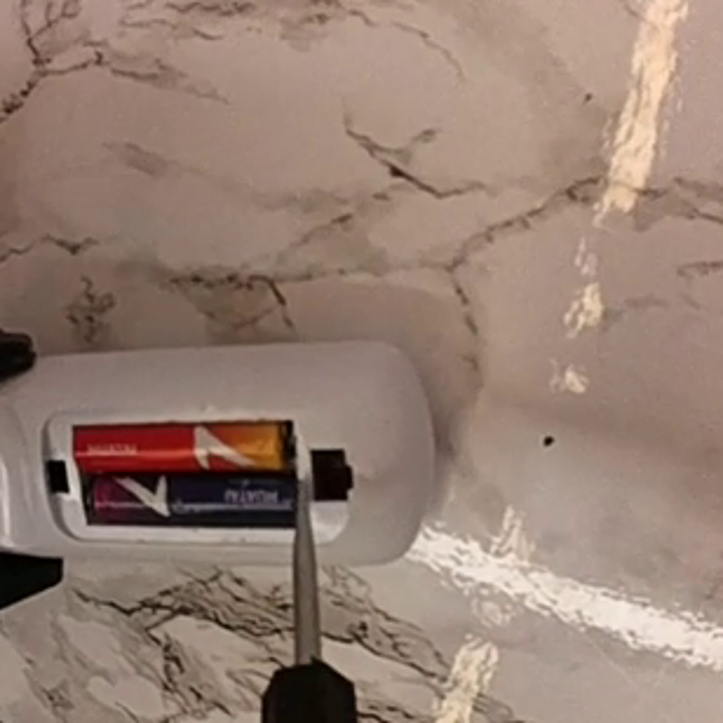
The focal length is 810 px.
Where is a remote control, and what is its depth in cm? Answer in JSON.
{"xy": [372, 430], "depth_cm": 14.8}
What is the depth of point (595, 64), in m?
0.14
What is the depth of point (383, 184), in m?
0.16
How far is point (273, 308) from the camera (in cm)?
18.1
